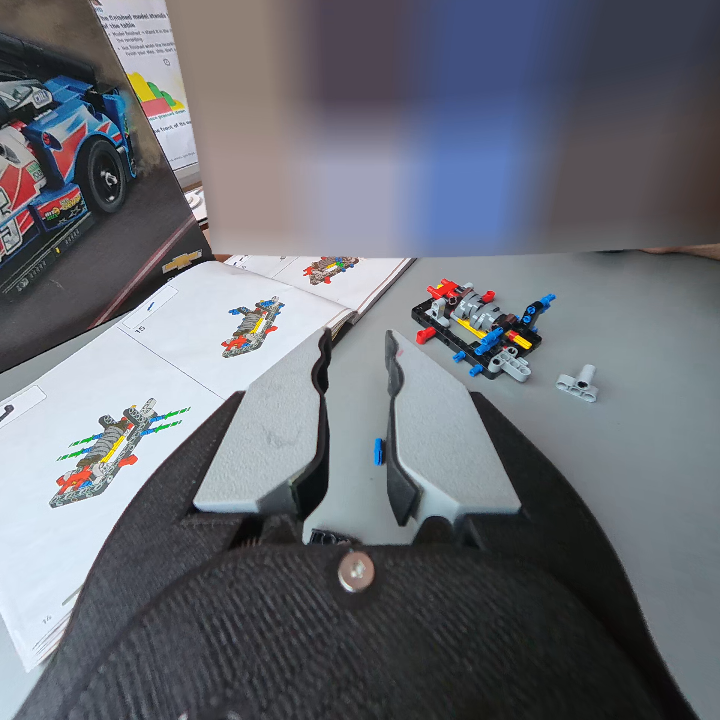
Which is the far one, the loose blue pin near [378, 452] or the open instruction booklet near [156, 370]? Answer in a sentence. Comparing the loose blue pin near [378, 452] with the open instruction booklet near [156, 370], the object at greater depth is the open instruction booklet.
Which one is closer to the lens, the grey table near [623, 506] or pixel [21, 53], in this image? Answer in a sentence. In the comparison between the grey table near [623, 506] and pixel [21, 53], the closer to the camera is the grey table near [623, 506].
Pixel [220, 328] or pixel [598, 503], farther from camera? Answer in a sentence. Between pixel [598, 503] and pixel [220, 328], the one that lies farther from the camera is pixel [220, 328].
